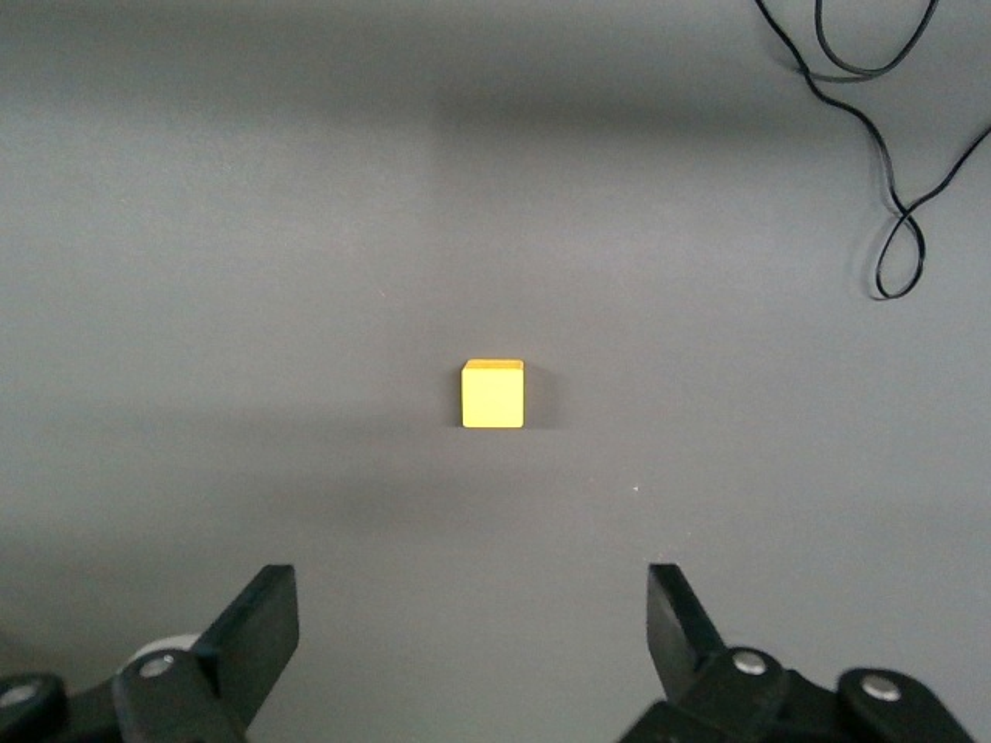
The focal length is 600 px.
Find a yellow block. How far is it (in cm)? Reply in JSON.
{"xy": [490, 380], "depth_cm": 49.0}
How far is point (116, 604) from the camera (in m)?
0.596
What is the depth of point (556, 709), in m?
0.603
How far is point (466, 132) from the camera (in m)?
0.513
